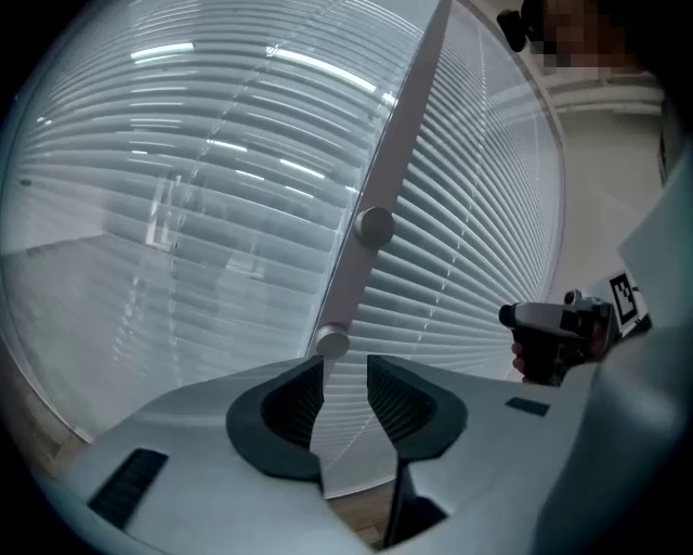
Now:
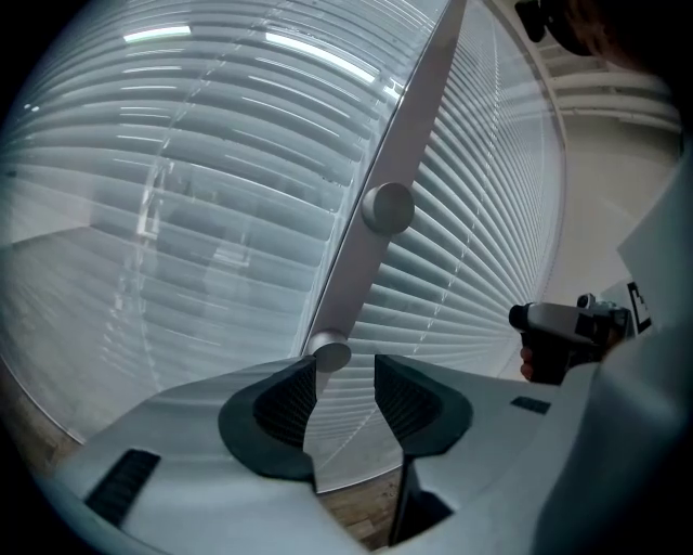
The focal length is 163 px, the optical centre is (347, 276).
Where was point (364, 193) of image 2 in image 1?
[355, 214]
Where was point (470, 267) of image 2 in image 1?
[462, 270]
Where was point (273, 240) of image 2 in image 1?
[280, 251]
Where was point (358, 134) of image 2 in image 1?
[351, 164]
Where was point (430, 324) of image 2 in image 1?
[426, 325]
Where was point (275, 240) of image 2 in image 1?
[282, 251]
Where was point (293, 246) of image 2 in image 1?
[297, 256]
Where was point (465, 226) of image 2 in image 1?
[453, 233]
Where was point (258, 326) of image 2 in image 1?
[266, 325]
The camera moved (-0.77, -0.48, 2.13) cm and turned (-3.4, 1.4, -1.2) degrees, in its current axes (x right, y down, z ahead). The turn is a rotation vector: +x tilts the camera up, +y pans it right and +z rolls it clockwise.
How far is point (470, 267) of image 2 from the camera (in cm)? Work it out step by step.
In image 1: (462, 270)
Lens distortion: too large to triangulate
Depth ≈ 20.9 cm
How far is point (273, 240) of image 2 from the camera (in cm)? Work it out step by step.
In image 1: (280, 251)
Lens distortion: small
Corrected for the turn = (280, 251) rotated by (3.4, -1.4, 1.2) degrees = (275, 239)
Disparity in x = 275 − 273 = 2 px, too small to triangulate
Depth ≈ 10.0 cm
